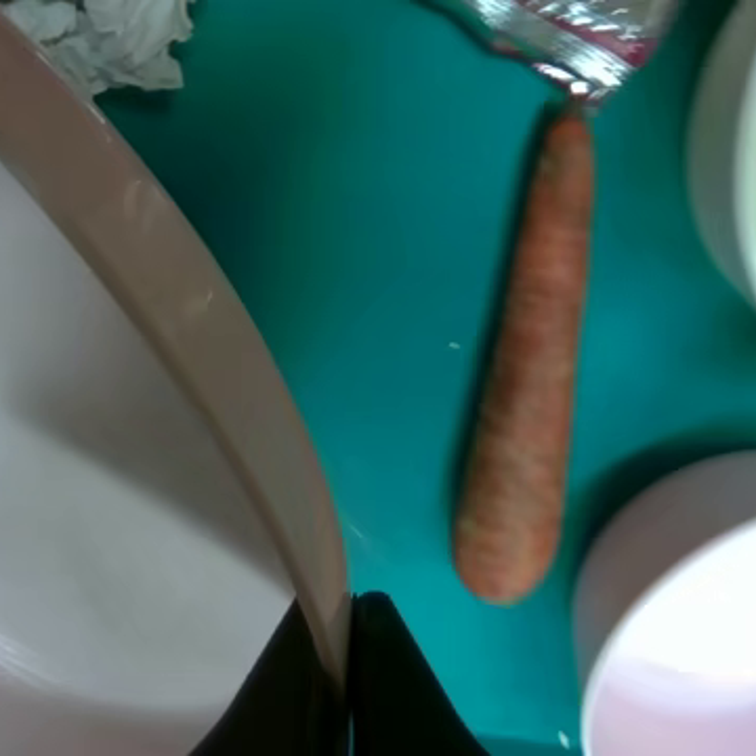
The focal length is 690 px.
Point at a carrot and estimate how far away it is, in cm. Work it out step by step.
Location: (513, 507)
Edge pixels: (492, 602), (589, 139)
Size in the image = sqrt((589 - 492)**2 + (602 - 139)**2) = 473 px
Actual size ~ 12.0 cm
Distance from the camera = focal length * actual size / size in the image = 690 * 12.0 / 473 = 17.5 cm
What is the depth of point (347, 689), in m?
0.07
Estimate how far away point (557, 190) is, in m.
0.16
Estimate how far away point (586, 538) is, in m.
0.21
